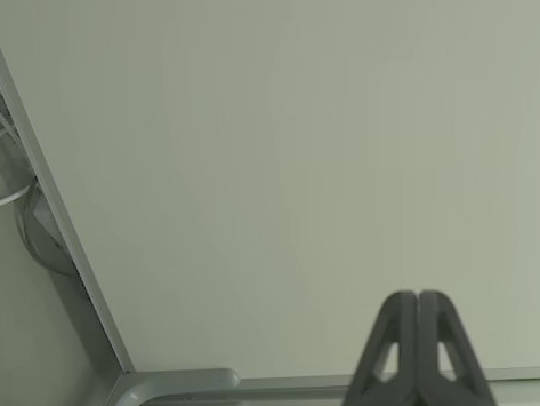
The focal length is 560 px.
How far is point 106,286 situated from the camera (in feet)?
2.945

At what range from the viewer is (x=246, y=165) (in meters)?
0.757

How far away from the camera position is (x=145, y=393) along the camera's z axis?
96.1 cm

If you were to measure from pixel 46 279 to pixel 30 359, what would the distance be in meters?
0.119

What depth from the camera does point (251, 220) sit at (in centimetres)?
79.2

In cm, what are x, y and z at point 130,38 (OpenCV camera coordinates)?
(-14.7, -18.2, 71.5)

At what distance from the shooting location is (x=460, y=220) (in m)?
0.722

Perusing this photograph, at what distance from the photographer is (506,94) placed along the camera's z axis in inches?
25.06

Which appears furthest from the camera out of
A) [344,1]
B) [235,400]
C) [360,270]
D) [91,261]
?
[235,400]

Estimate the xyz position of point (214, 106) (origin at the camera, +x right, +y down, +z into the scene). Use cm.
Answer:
(-6.0, -11.3, 73.0)

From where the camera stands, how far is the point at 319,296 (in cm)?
82.8

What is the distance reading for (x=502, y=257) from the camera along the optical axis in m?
0.733

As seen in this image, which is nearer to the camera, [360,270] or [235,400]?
[360,270]

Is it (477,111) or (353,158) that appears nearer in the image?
(477,111)

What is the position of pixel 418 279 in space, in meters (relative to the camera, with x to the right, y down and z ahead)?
(0.208, 0.107, 0.777)

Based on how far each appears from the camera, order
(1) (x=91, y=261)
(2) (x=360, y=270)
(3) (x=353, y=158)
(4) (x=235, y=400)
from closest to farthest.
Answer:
(3) (x=353, y=158), (2) (x=360, y=270), (1) (x=91, y=261), (4) (x=235, y=400)

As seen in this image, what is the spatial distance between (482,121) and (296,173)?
24.4 centimetres

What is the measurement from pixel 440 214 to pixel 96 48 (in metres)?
0.449

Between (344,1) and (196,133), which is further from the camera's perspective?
(196,133)

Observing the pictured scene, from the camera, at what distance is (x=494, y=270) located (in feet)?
2.442

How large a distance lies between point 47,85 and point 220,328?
1.292ft

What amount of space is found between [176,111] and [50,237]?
1.042 ft

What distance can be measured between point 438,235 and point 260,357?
358mm
